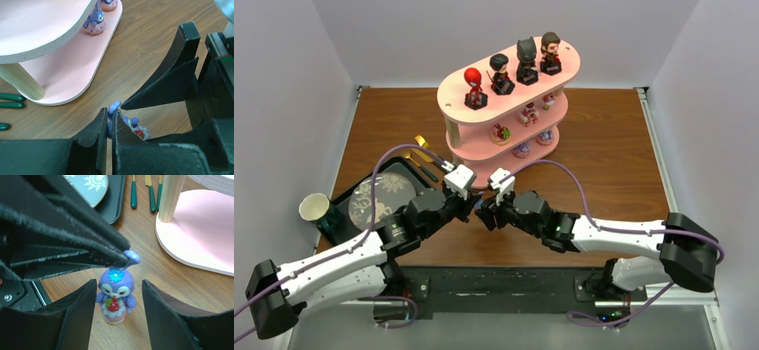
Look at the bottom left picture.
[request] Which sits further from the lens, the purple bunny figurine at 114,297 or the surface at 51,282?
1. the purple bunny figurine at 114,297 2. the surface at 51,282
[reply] 2
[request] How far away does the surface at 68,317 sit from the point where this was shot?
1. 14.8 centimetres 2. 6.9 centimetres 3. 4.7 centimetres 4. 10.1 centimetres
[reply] 2
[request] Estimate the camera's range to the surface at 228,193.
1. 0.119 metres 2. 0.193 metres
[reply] 1
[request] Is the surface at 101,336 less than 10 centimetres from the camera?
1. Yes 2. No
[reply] 2
